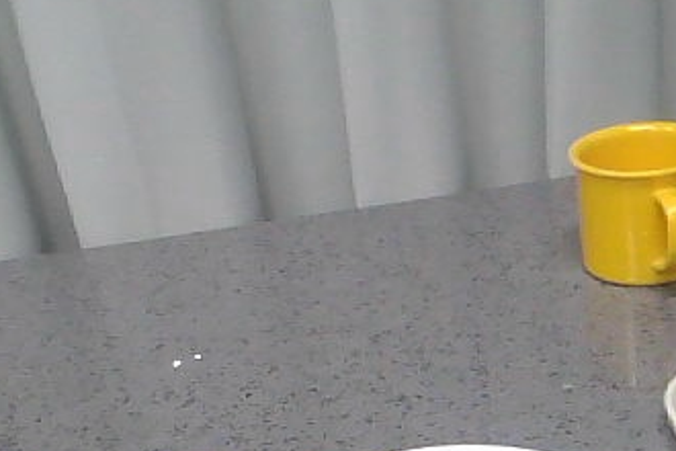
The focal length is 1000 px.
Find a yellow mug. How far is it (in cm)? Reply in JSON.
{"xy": [644, 173], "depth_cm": 51.5}
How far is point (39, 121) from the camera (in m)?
0.704
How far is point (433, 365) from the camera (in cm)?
51.2
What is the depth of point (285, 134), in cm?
70.6
